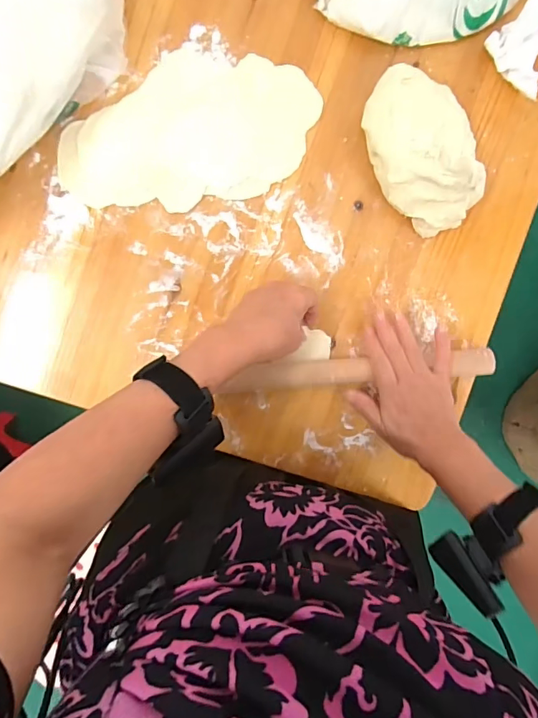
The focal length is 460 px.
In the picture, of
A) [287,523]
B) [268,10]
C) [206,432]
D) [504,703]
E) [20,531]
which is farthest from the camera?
[268,10]

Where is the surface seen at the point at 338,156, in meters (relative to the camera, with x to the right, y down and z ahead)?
(0.073, -0.211, 0.470)

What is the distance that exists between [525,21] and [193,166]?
14.34 inches

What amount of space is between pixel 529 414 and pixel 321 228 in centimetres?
92.3

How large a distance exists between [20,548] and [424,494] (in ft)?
1.286

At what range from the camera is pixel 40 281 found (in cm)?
48.2

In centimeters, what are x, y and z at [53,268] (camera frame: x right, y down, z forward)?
(-21.5, -9.2, 48.0)

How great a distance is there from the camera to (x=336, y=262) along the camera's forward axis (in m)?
0.483

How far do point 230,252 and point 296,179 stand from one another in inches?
4.01

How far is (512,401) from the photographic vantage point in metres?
1.235

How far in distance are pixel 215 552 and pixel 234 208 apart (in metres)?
0.322

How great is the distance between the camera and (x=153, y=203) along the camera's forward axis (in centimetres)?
47.2

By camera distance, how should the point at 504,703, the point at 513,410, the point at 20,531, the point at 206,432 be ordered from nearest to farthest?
the point at 504,703
the point at 20,531
the point at 206,432
the point at 513,410

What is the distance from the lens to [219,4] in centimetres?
45.1

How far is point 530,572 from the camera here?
0.346 meters

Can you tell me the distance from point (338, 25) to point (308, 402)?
0.387m

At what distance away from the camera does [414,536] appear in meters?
0.573

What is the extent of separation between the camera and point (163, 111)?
44.5cm

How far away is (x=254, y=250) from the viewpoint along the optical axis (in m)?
0.479

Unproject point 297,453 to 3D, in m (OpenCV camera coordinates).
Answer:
(0.032, 0.101, 0.504)

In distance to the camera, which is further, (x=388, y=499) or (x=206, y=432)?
(x=388, y=499)

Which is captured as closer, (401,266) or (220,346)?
(220,346)
